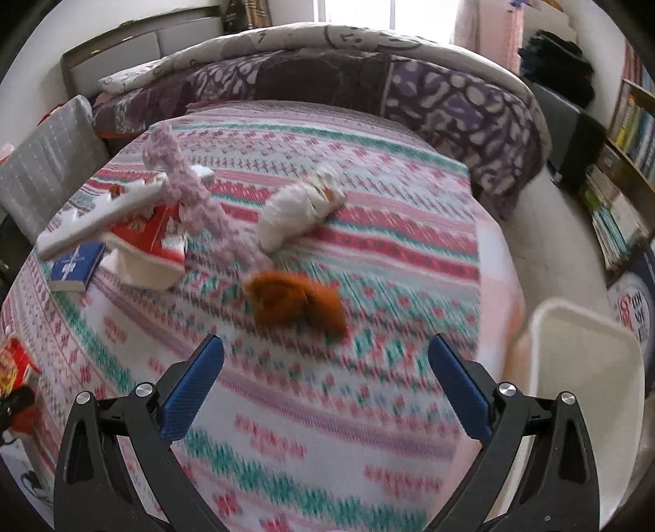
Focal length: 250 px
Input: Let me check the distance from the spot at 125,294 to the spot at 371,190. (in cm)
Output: 23cm.
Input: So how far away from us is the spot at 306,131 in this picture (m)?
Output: 0.27m.
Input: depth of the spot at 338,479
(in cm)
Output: 9cm.
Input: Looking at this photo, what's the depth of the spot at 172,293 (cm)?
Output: 16cm.
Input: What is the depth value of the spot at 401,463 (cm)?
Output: 9cm.
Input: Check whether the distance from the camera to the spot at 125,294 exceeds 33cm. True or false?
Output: False.
